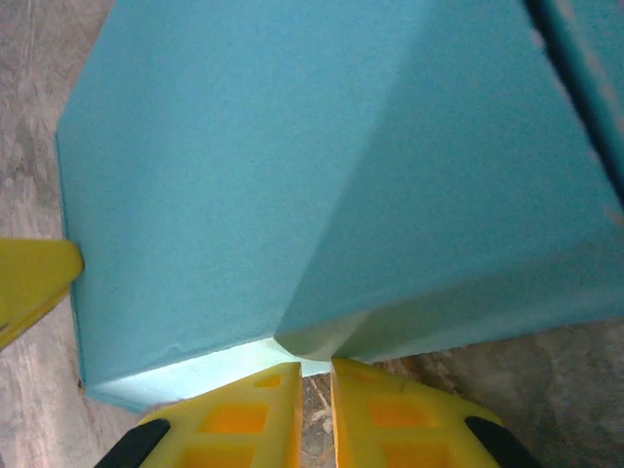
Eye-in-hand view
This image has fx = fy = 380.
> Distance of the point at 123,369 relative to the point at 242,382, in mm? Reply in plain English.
A straight line from the point at 242,382 to the point at 123,369 would be 80 millimetres long.
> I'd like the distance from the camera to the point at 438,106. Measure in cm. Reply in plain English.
The distance from the camera to the point at 438,106 is 6.0 centimetres.
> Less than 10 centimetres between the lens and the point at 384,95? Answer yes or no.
Yes
